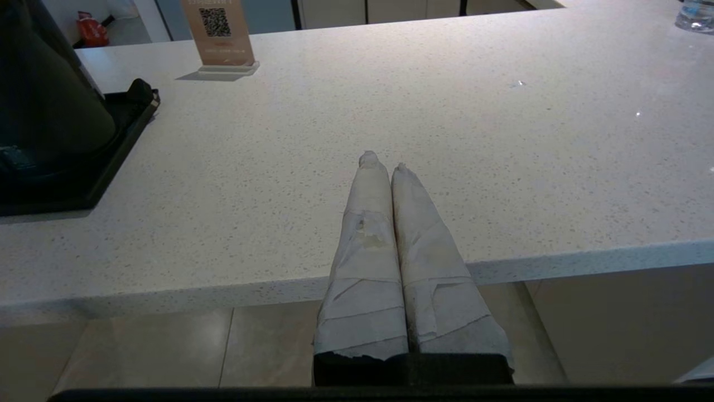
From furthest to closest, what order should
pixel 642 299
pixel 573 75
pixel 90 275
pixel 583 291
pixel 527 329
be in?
pixel 527 329
pixel 583 291
pixel 642 299
pixel 573 75
pixel 90 275

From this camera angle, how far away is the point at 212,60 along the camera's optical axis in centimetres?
61.6

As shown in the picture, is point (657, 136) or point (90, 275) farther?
point (657, 136)

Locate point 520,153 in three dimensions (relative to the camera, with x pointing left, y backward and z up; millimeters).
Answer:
(-184, -412, 59)

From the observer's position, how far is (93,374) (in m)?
1.122

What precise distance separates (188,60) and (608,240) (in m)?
0.692

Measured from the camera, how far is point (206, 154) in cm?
44.3

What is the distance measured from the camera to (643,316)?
0.727 metres

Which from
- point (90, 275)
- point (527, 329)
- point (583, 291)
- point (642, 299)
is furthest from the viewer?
point (527, 329)

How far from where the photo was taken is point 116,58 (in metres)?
0.673

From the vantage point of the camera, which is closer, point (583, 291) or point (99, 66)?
point (99, 66)

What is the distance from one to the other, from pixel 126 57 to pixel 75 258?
50.5 centimetres

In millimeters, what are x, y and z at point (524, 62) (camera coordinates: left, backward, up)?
(-262, -571, 227)

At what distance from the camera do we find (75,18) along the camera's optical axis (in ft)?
9.867

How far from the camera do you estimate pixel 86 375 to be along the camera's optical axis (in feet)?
3.685

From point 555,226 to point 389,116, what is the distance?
244 millimetres

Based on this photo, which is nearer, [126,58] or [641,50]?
[641,50]

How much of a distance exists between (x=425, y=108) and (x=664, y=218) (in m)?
0.288

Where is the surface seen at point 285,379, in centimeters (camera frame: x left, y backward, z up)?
(22.2, -108.0, -52.1)

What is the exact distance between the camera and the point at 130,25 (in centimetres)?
329.0

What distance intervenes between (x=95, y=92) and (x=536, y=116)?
54.5 cm

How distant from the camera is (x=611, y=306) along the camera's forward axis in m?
0.809

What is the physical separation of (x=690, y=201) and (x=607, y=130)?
4.80 inches
